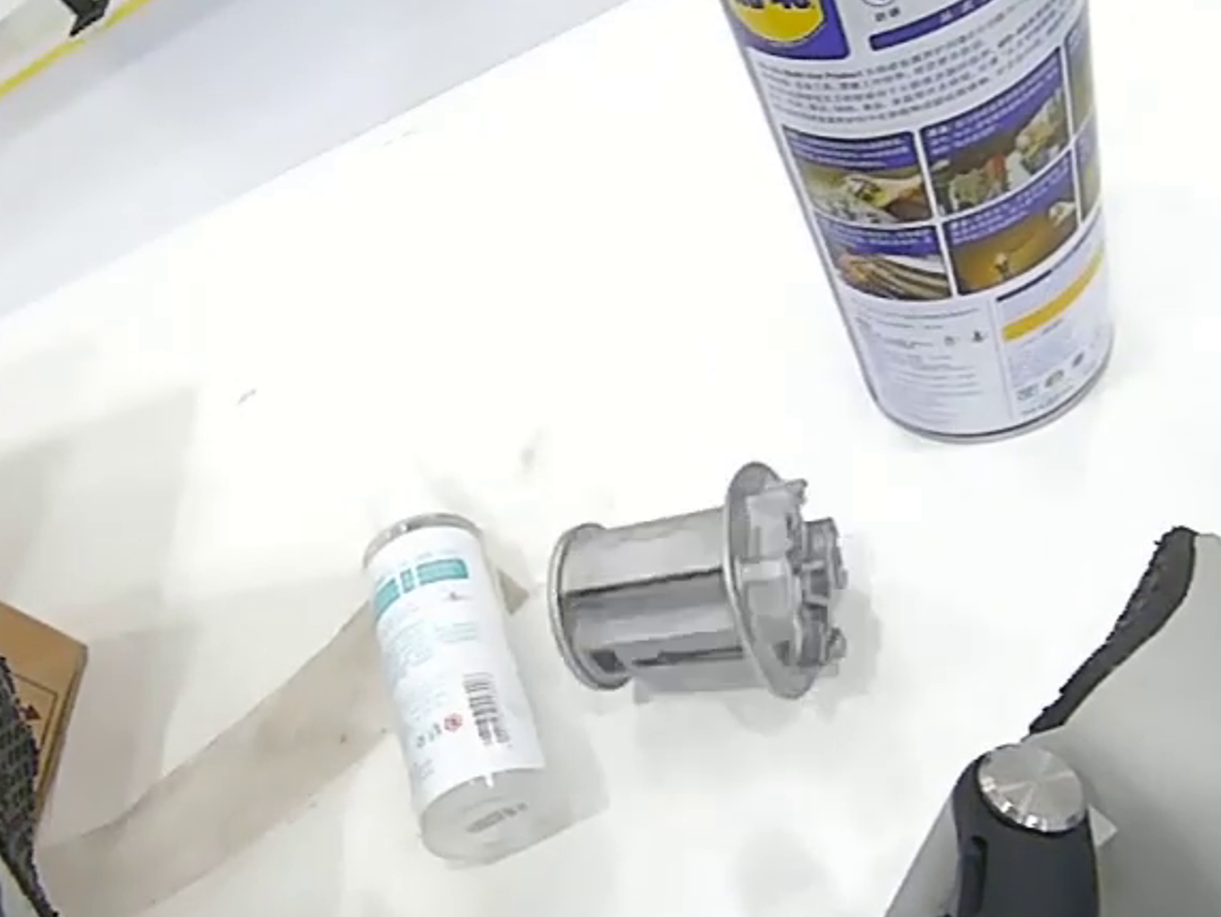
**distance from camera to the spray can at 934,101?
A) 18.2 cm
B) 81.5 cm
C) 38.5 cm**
A

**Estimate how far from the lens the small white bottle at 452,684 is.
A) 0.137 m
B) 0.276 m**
B

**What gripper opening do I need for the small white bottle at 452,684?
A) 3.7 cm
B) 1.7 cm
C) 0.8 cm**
A

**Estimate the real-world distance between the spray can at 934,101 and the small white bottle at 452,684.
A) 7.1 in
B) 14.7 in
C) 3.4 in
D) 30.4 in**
A

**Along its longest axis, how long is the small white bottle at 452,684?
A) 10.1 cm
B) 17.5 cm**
A

